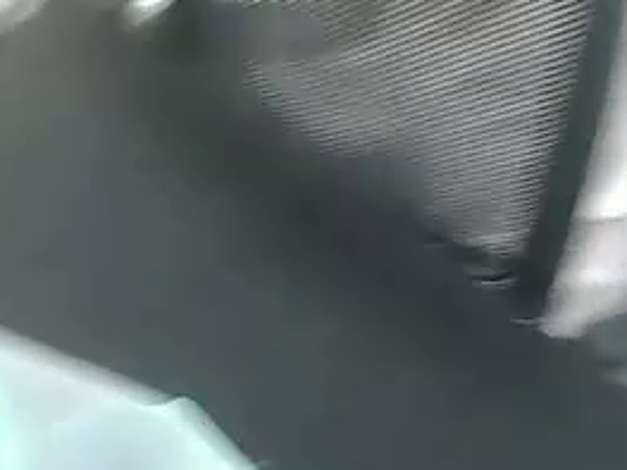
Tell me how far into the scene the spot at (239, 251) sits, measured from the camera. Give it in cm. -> About 50.4 cm
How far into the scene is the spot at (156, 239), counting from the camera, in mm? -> About 496 mm
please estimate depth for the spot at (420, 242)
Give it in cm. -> About 54.6 cm
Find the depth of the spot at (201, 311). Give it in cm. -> About 46.7 cm
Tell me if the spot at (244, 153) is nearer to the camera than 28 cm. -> No
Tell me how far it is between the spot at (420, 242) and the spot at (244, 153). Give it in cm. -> About 10.2 cm
